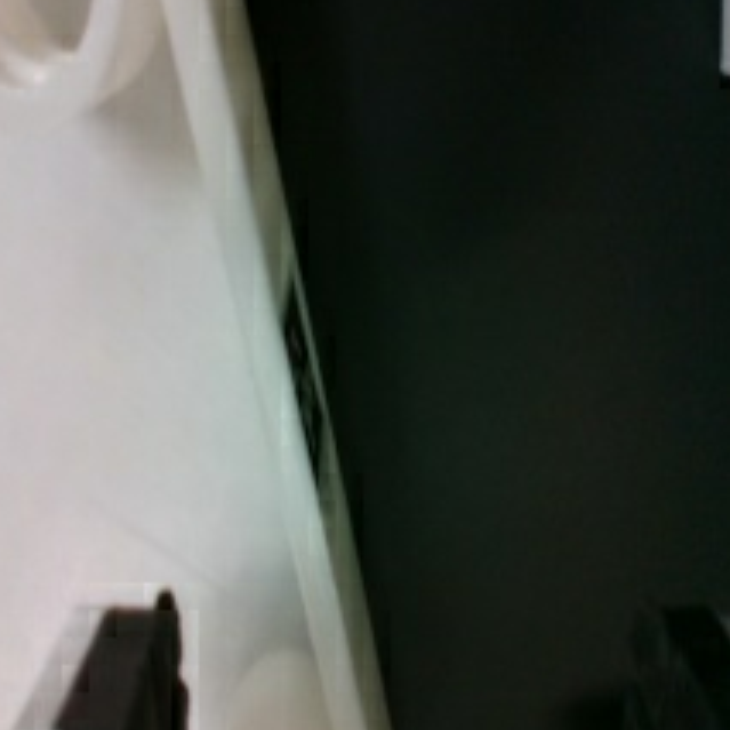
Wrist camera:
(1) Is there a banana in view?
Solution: No, there isn't one.
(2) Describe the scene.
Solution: A smooth white object with a raised rim fills the left side, and a very dark surface fills the right. A narrow dark patch sits along the slanted white edge between them. Dark, blurry shapes that are probably the gripper's fingers show at the bottom corners.
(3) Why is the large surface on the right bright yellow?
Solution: It isn't yellow; the large surface on the right is very dark, nearly black.
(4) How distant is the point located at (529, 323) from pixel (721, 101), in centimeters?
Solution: 4.8 cm
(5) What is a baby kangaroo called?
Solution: A joey.
